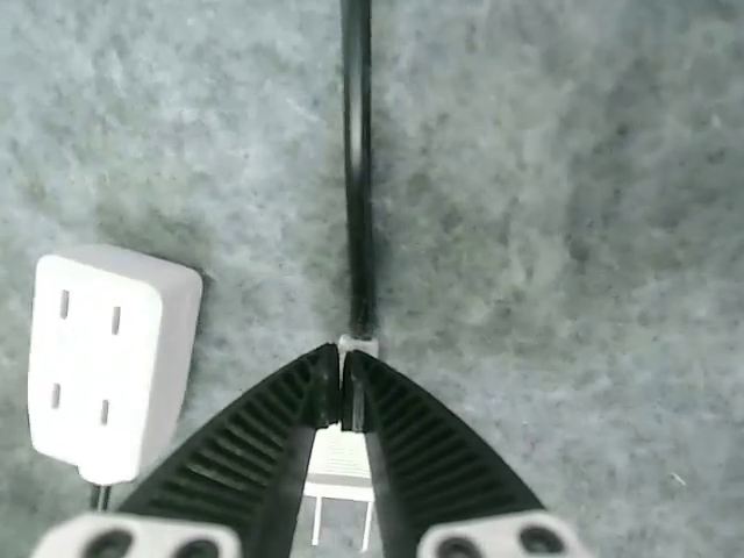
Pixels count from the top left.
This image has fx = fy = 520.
**Question:** Longest side of the white outlet block — how long?
(A) 2.9 centimeters (B) 1.5 centimeters (C) 11.5 centimeters (D) 5.8 centimeters
**Answer:** (D)

**Question:** So how far is the white two-prong plug seen at [340, 466] from the white outlet block seen at [106, 362]?
(A) 9.1 centimeters (B) 5.7 centimeters (C) 3.6 centimeters
**Answer:** (B)

**Question:** Report the depth value at the white outlet block.
(A) 37.5 centimeters (B) 6.1 centimeters (C) 20.4 centimeters (D) 11.1 centimeters
**Answer:** (D)

**Question:** Let me know the depth of the white two-prong plug.
(A) 7.6 centimeters (B) 12.6 centimeters
**Answer:** (B)

